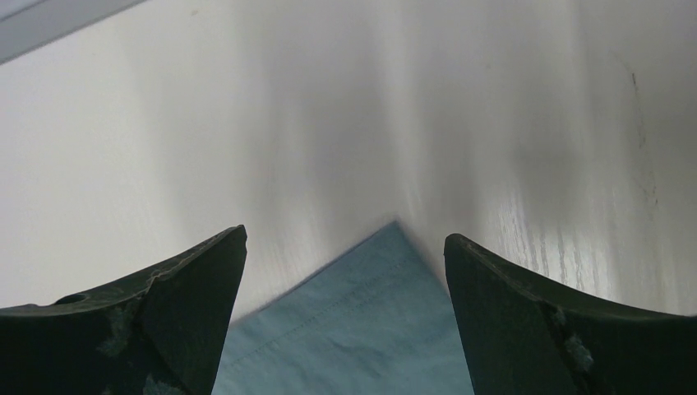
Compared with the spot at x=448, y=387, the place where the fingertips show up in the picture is higher.
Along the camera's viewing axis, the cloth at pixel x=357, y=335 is 7.2 inches out.
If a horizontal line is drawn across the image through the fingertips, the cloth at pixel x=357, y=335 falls below it.
